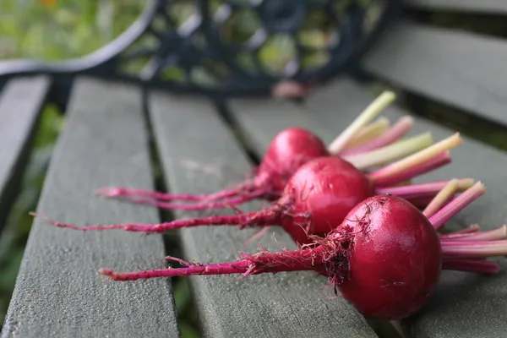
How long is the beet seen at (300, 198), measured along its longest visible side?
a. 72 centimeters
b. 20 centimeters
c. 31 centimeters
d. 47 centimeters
b

